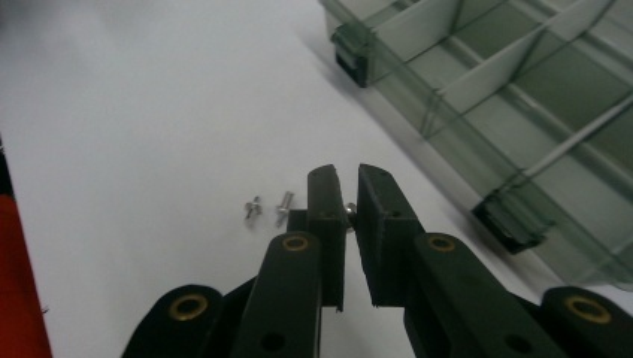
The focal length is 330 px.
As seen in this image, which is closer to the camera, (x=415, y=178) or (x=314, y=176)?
(x=314, y=176)

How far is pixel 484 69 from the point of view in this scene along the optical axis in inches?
5.92

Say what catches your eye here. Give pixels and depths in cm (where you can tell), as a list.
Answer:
- small silver-grey screw (351, 214)
- compartment box (524, 112): 17.8 cm
- plain white table (151, 112): 21.3 cm

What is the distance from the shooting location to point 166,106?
0.699 feet

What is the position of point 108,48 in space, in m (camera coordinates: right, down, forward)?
(-0.156, -0.098, 0.242)

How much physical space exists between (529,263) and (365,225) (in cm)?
10.6

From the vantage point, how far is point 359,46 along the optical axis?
169 mm

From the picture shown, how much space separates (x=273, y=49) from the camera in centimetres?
22.1

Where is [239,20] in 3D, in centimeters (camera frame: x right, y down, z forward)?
(-5.6, -11.6, 23.6)

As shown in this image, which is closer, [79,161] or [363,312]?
[363,312]

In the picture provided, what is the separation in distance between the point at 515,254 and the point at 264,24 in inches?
8.33

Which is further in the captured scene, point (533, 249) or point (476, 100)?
point (476, 100)

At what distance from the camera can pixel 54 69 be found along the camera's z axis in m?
0.24

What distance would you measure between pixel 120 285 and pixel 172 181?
0.06 meters

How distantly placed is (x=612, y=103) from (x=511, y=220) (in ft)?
0.24

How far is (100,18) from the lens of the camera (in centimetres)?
25.6

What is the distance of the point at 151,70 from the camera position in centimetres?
22.7

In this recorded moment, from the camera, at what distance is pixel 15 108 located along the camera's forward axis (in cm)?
22.9
